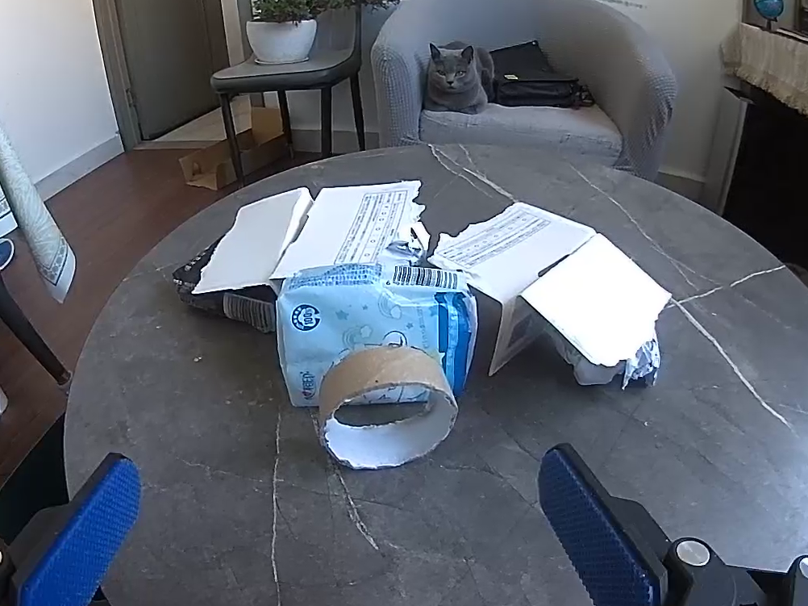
Teleop here, how wide is the cardboard tape roll so I can set the jaws, in millimeters? Return JSON.
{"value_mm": 49}
ok so the cardboard tape roll and the blue-and-white plastic packet, which one is further away from the camera in this shot
Return JSON.
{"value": "blue-and-white plastic packet"}
depth of the grey cat
(Unit: millimeters) Return JSON.
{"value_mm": 972}
